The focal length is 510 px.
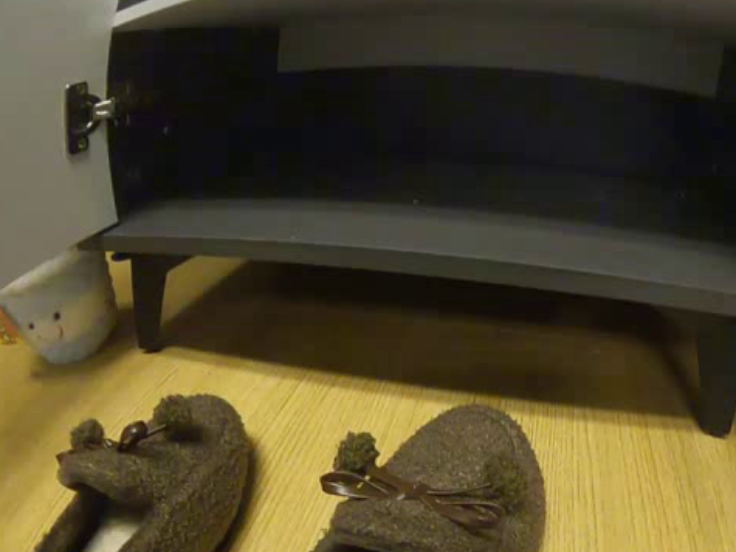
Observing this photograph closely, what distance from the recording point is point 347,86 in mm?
518

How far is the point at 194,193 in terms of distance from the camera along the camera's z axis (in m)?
0.41

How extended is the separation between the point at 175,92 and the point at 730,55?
0.51 m

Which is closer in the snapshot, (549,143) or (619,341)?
(619,341)

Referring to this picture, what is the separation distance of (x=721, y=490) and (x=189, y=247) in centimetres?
37.3

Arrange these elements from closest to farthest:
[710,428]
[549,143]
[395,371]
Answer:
[710,428]
[395,371]
[549,143]

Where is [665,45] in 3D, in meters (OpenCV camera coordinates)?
(0.262, -0.277, 0.376)

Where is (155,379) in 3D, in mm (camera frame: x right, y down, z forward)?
(-178, 83, 369)

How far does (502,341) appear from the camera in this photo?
1.231ft

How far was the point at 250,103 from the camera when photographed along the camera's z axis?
1.679 ft

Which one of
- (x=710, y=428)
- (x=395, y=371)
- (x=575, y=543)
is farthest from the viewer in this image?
(x=395, y=371)

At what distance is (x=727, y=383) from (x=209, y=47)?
0.54 metres

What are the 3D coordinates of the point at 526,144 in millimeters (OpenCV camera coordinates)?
(151, -156, 471)

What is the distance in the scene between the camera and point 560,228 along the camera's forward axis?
281 mm

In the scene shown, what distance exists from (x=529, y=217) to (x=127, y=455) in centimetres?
27.4

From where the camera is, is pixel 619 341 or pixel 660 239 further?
pixel 619 341

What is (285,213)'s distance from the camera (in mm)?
334

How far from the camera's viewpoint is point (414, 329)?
40.3 cm

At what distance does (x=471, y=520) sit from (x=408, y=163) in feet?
1.24

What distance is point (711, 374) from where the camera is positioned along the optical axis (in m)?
0.24

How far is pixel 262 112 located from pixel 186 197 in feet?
0.63

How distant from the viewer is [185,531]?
0.608 feet
